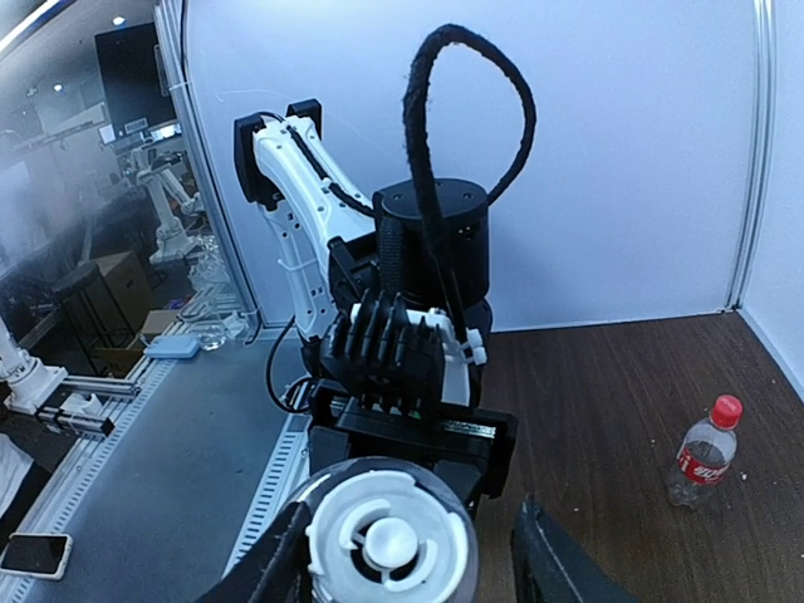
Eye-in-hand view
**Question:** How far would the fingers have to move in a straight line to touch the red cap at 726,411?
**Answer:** 38.6 cm.

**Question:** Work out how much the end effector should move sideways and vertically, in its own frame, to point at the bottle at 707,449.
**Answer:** 30.5 cm right, 19.1 cm down.

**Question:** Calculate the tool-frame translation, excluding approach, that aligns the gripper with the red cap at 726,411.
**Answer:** 30.5 cm right, 14.1 cm down.

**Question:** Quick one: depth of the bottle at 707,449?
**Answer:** 34.3 cm.

